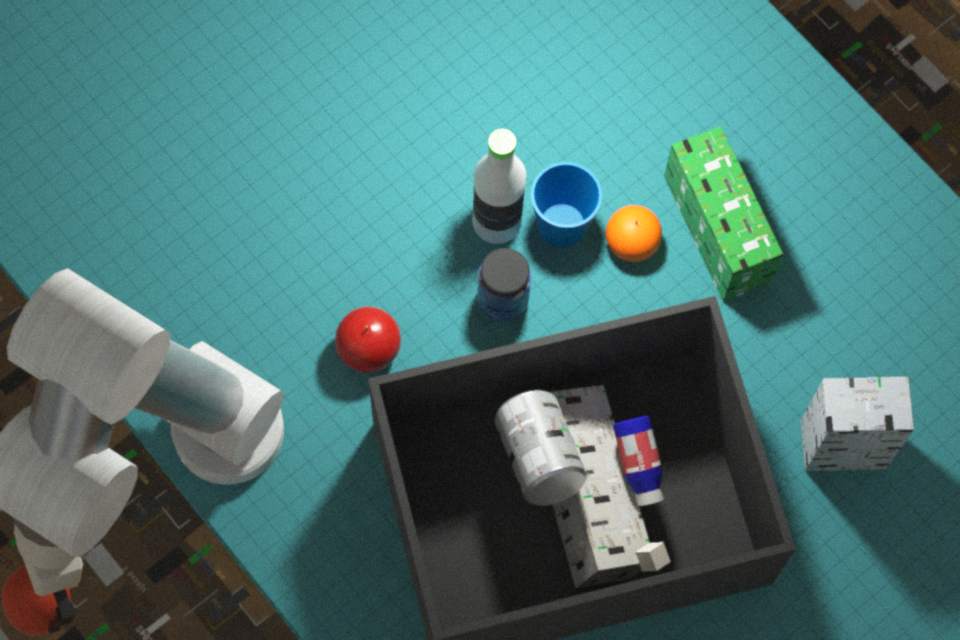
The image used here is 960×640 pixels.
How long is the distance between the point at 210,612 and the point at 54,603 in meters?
1.203

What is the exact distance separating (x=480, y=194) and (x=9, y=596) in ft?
2.331

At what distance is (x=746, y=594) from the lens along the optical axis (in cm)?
242.1

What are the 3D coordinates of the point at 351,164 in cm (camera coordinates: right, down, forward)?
(-15.8, -19.1, 259.6)

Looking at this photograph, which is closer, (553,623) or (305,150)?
(553,623)

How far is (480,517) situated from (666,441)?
0.237 m

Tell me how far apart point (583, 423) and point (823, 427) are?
0.887 feet

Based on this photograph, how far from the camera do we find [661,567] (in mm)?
2427

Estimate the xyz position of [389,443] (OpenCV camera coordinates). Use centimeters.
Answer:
(-9.9, 13.5, 229.8)

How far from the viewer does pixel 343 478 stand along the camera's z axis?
2.460m

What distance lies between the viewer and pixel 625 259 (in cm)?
253.1

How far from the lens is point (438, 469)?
246.3 centimetres

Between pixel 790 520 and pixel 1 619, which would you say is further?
pixel 1 619

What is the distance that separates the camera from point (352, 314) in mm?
2464

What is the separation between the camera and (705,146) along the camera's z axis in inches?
98.69

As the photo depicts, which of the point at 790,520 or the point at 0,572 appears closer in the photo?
the point at 790,520

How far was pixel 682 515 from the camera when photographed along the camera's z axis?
2.449 meters
